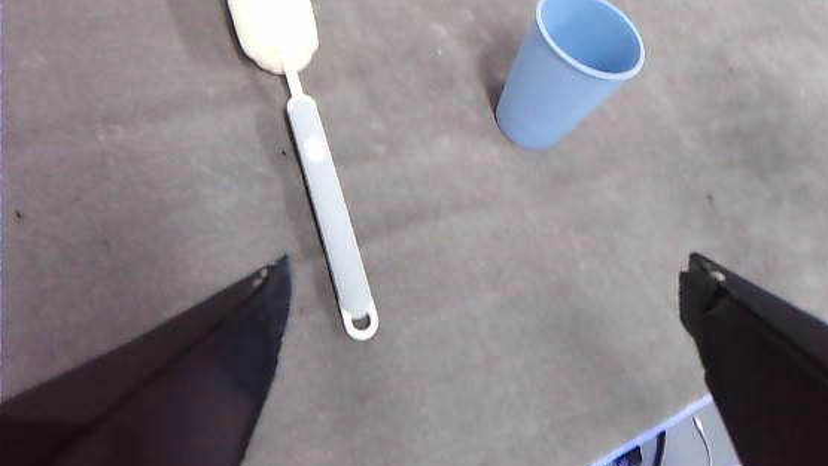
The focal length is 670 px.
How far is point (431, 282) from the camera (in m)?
0.43
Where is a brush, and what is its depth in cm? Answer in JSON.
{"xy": [307, 155], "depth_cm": 43.0}
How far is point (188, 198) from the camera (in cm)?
40.3
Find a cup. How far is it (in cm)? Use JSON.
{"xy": [571, 66], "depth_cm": 42.8}
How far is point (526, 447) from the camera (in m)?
0.39
